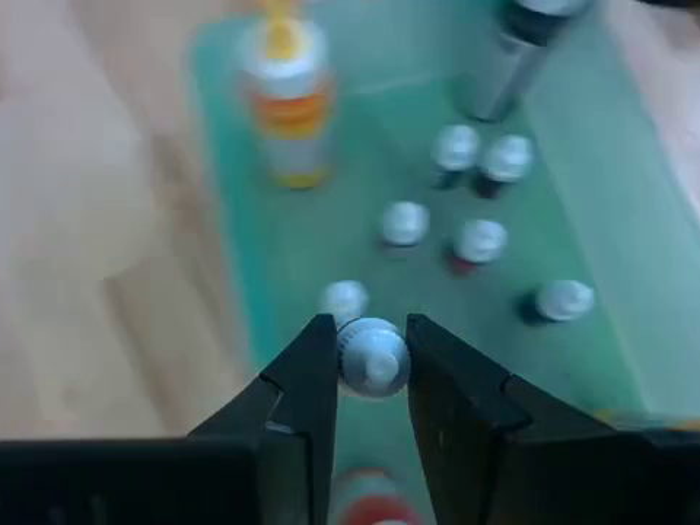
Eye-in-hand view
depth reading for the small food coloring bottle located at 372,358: 3.7 inches
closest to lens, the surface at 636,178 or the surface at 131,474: the surface at 131,474
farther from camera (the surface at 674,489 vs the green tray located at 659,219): the green tray located at 659,219
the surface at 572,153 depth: 10.7 inches
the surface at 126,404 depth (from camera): 9.0 inches
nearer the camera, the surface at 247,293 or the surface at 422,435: the surface at 422,435
